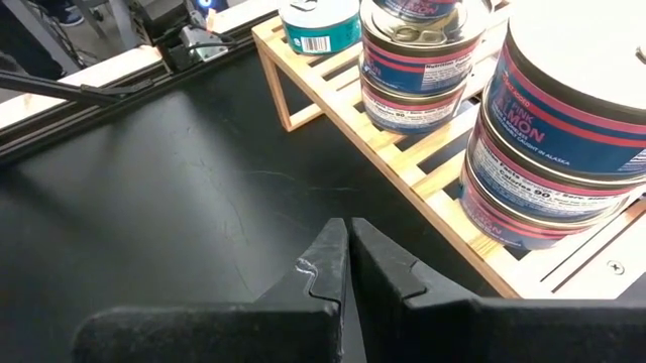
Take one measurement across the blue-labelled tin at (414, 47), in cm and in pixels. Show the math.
Physical size ~ 7.0 cm
Opposite edges: (364, 48), (475, 47)
Size in the image = sqrt((475 - 364)**2 + (48 - 47)**2) = 111 px
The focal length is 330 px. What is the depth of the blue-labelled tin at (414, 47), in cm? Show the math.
Distance = focal length * physical size / size in the image = 330 * 7.0 / 111 = 20.8 cm
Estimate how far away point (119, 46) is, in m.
2.334
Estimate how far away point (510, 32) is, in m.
0.129
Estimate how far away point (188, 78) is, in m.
0.615
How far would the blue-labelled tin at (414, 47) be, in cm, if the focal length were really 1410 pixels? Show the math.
Distance = focal length * physical size / size in the image = 1410 * 7.0 / 111 = 88.9 cm
